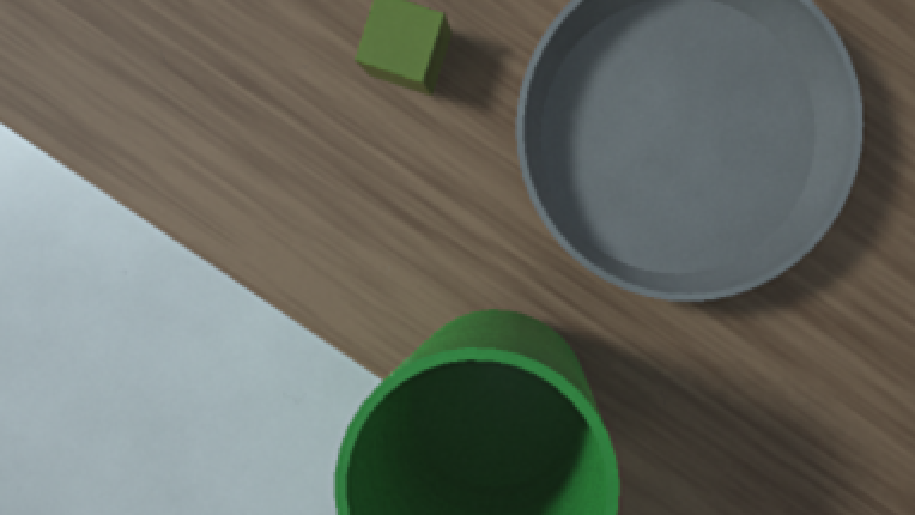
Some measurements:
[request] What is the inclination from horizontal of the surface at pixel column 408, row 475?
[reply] Approximately 90°.
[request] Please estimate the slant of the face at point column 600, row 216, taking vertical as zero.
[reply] Approximately 90°.
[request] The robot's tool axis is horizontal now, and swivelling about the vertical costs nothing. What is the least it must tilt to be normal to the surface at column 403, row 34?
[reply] Approximately 90°.
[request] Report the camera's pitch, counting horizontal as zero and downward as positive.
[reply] Approximately 84°.
